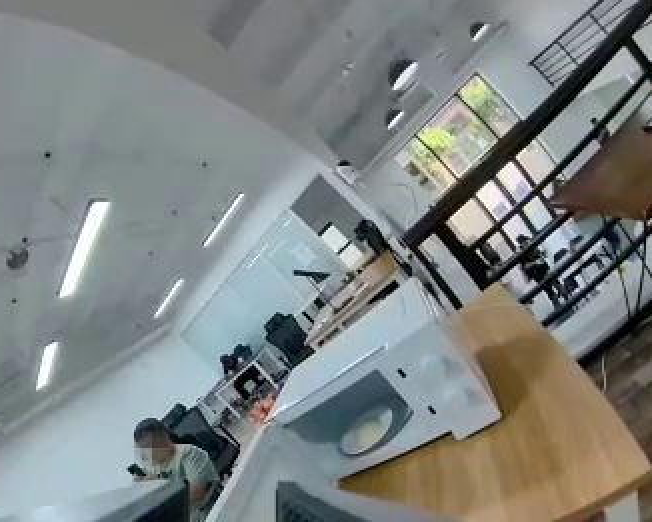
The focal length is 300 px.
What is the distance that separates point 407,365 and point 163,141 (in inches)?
153.61

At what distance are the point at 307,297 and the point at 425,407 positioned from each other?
5.298 m

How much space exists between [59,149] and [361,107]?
5.231 m

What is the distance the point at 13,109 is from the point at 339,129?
17.574 ft

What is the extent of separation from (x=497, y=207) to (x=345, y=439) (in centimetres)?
503.4

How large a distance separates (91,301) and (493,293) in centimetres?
523.3

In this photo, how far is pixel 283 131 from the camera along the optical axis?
102.35 inches

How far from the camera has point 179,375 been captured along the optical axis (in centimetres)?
521.0

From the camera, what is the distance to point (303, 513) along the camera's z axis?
7.4 centimetres

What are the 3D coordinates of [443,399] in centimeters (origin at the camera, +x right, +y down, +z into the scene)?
(22.3, 23.5, 52.0)

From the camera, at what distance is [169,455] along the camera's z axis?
4.141 ft

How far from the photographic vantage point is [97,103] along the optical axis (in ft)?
7.308

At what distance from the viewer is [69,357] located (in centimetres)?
399.5

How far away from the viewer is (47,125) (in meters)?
1.867

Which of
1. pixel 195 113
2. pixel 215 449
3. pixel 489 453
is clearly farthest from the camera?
pixel 195 113

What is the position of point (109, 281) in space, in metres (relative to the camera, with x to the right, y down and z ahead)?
(-3.460, 0.168, 4.080)

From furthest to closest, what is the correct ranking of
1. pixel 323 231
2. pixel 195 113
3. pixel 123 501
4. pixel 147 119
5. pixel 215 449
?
pixel 323 231
pixel 195 113
pixel 147 119
pixel 215 449
pixel 123 501

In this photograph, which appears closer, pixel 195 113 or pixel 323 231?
pixel 195 113

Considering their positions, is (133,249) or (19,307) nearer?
(19,307)

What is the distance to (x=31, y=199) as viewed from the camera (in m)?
2.084

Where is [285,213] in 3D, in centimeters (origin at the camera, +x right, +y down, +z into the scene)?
(-75.8, -93.3, 592.8)

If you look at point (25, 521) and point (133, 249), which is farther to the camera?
point (133, 249)

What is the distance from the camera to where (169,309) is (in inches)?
226.79
